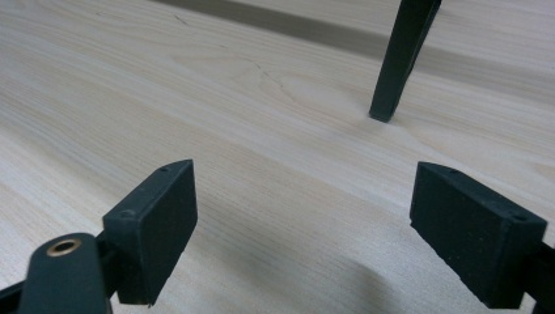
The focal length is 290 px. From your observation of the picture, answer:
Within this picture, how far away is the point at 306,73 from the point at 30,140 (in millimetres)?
199

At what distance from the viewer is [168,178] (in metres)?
0.080

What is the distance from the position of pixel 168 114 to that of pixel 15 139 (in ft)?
0.322

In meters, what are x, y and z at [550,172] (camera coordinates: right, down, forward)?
(0.153, 0.009, 0.159)

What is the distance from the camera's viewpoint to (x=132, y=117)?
19.8 cm

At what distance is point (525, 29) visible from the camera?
0.276 m

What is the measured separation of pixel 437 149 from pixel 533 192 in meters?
0.050

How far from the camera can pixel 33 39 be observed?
0.928 feet

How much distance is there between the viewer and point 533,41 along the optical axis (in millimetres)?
259

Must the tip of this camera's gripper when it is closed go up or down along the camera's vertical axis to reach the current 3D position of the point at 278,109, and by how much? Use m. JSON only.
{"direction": "up", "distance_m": 0.040}

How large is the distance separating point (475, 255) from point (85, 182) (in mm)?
182

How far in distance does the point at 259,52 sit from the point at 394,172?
16.1 centimetres

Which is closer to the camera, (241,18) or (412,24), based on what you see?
(412,24)

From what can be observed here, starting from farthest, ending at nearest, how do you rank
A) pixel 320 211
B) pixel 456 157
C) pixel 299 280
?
1. pixel 456 157
2. pixel 320 211
3. pixel 299 280

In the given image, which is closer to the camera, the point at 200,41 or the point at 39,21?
the point at 200,41

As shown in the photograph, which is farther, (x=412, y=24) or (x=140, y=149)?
(x=140, y=149)

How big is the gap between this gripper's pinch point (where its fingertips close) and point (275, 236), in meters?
0.041

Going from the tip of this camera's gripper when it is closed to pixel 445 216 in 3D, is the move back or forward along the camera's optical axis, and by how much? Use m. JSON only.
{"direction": "back", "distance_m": 0.030}

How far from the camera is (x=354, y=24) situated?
29.1cm

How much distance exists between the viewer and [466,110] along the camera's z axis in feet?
0.641

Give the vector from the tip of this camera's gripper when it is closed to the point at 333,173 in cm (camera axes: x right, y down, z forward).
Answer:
(2.3, 0.3, 4.9)

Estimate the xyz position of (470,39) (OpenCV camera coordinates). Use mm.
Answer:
(181, -109, 264)

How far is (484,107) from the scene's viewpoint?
19.7 cm

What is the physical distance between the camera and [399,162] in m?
0.165

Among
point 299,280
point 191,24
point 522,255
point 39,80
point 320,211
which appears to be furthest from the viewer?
point 191,24

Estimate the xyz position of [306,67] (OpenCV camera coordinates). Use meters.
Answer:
(0.025, -0.074, 0.236)

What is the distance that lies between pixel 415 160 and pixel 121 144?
0.181 m
